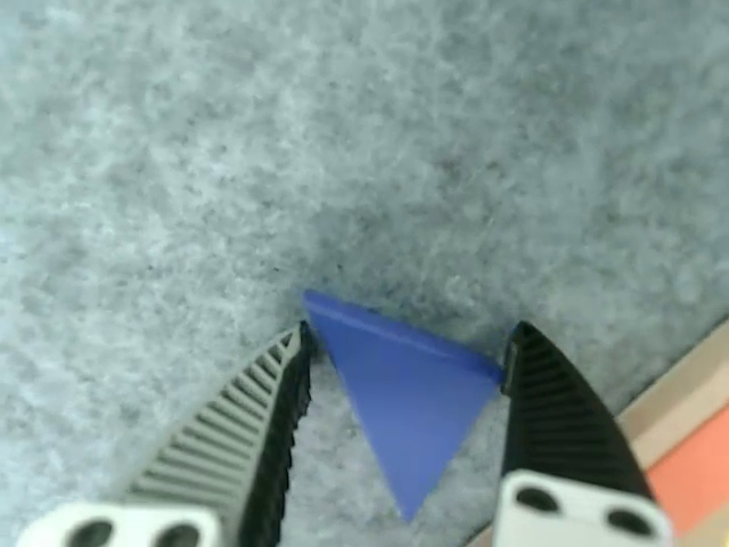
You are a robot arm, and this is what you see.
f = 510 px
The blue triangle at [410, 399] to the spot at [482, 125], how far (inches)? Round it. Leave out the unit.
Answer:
2
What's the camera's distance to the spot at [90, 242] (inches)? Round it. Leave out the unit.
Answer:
4
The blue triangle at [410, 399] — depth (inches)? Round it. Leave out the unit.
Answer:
4
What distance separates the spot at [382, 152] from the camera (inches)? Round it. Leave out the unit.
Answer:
4
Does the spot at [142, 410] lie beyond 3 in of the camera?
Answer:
Yes
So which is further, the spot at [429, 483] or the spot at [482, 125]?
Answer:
spot at [429, 483]
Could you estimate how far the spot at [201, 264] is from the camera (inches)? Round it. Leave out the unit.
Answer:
4
